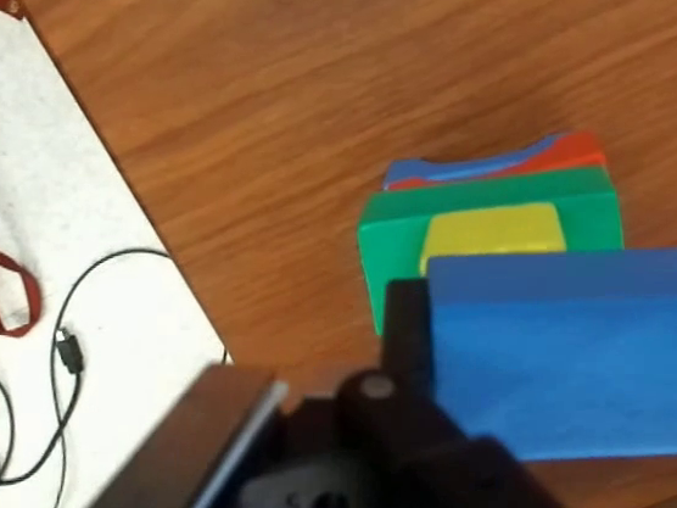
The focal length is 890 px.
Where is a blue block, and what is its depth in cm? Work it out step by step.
Position in the image: (609, 351)
Endpoints: (609, 252), (617, 456)
Size in pixels = √((617 - 609)² + (456 - 252)²) = 204 px
Real size ≈ 3.6 cm
Depth = focal length · real size / size in pixels = 890 · 3.6 / 204 = 15.7 cm
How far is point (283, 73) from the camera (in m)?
0.293
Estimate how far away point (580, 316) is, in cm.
14.7
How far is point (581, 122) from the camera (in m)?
0.293
